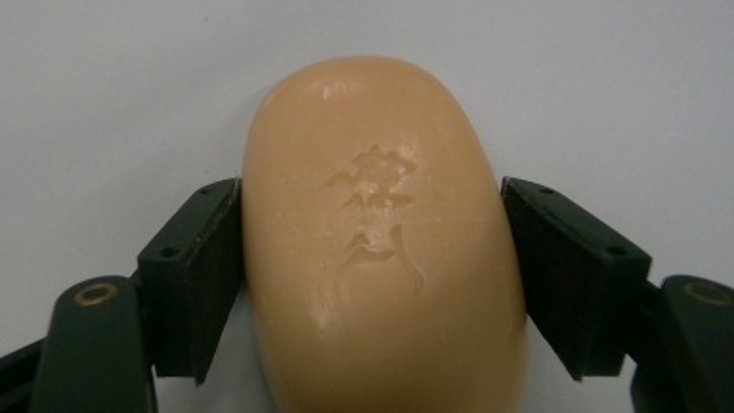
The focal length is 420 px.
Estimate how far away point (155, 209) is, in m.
0.11
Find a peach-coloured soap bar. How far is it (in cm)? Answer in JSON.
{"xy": [383, 276], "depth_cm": 7.0}
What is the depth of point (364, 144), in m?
0.08
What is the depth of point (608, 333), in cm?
6.7
